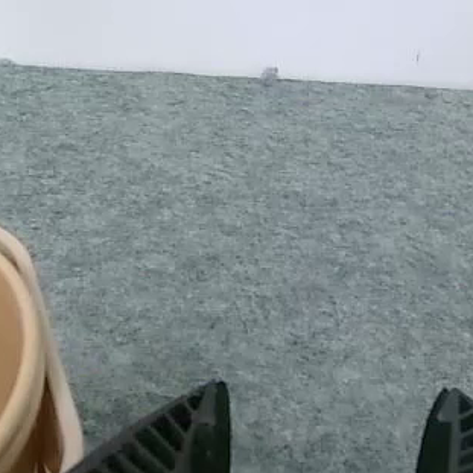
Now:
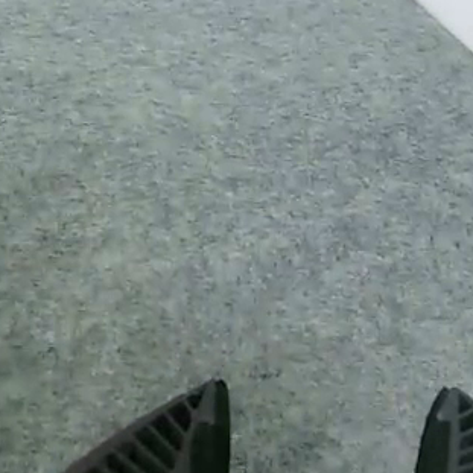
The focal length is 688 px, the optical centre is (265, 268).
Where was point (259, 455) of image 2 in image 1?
out of view
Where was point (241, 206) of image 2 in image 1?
out of view
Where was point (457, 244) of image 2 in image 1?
out of view
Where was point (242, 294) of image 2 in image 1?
hidden
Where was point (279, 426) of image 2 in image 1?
out of view
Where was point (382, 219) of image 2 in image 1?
out of view
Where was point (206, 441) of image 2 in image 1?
on the gripper
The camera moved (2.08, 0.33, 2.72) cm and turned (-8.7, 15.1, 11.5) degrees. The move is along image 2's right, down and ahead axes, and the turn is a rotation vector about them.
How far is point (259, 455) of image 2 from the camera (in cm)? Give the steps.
Match in image 1: out of view, so can't triangulate
Depth by eye: about 22.5 cm
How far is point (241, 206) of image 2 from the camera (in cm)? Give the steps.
Match in image 1: out of view, so can't triangulate
Depth by eye: about 28.8 cm
